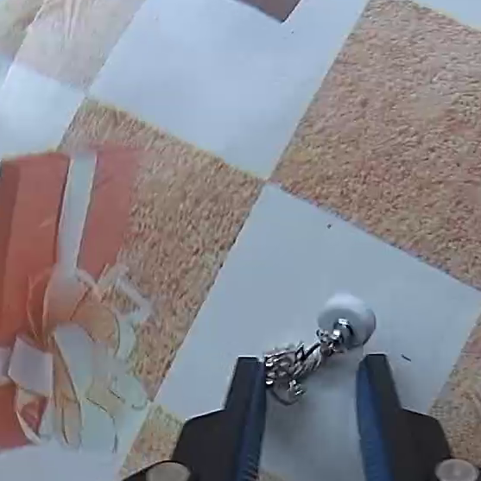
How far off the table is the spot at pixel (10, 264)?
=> 0 mm
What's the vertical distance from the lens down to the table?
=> 132 mm
